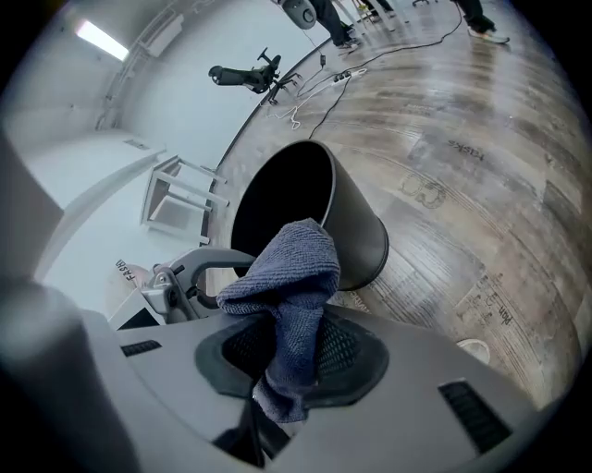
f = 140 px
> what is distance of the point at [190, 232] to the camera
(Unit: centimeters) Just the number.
145.5
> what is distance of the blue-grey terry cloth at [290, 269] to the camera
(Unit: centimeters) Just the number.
6.8
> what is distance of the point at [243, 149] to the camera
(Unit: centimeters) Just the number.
170.0
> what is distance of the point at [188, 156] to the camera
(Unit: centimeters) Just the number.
242.4
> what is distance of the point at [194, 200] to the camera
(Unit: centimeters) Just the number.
184.3
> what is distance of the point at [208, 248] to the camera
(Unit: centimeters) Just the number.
15.4
